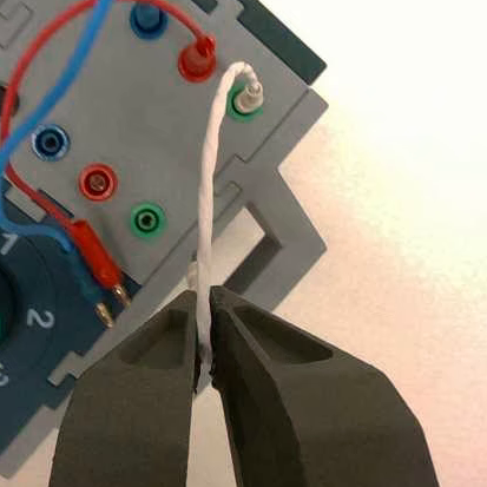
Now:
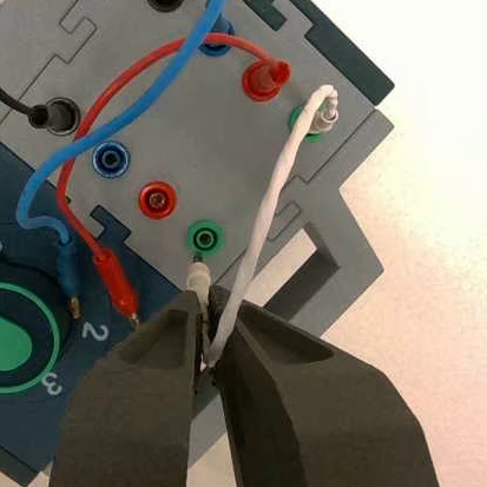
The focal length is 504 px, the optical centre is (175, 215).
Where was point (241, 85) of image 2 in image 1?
[176, 67]
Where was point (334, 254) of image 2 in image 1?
[276, 233]
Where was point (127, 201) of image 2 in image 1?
[68, 183]
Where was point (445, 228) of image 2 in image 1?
[398, 218]
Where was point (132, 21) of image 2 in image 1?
[67, 6]
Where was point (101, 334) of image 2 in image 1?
[47, 321]
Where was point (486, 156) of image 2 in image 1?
[434, 146]
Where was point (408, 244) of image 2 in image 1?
[363, 235]
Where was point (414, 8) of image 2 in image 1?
[356, 4]
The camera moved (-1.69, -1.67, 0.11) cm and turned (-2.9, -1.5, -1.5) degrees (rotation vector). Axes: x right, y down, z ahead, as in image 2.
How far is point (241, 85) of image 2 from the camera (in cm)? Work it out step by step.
In image 1: (176, 67)
Lens distortion: small
Without the rotation = (176, 67) rotated by (2.9, 1.5, 1.5) degrees = (194, 39)
Parallax in x = 194 - 241 = -47 px
Pixels from centre = 194 - 175 = 19 px
Depth = (focal length · move right - pixels from centre · move ahead) / parallax = (504 · (-1.69) - 19 · 0.11) / (-47) = (-851.76 - 2.09) / (-47) = -853.85 / (-47) = 18.2 cm
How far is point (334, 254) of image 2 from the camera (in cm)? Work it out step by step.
In image 1: (276, 233)
Lens distortion: small
Without the rotation = (276, 233) rotated by (2.9, 1.5, 1.5) degrees = (290, 210)
Parallax in x = 290 - 334 = -44 px
Pixels from centre = 290 - 175 = 115 px
Depth = (focal length · move right - pixels from centre · move ahead) / parallax = (504 · (-1.69) - 115 · 0.11) / (-44) = (-851.76 - 12.65) / (-44) = -864.41 / (-44) = 19.6 cm
